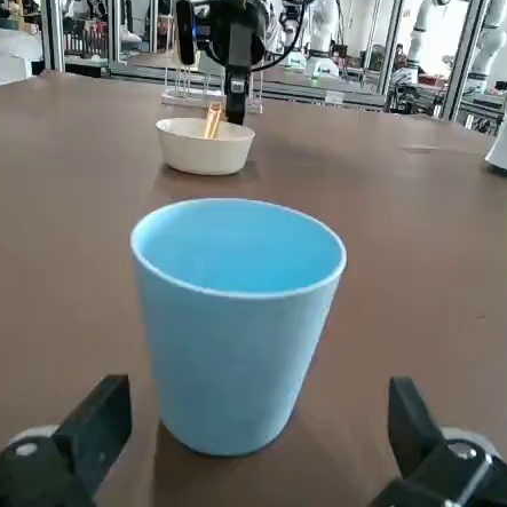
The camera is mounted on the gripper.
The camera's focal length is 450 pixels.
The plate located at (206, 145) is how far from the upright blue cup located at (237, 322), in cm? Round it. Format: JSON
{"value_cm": 39}

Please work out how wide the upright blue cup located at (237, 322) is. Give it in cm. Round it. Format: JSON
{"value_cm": 6}

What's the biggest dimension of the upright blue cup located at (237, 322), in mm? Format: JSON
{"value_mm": 101}

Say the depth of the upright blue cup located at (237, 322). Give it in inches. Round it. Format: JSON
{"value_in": 5}

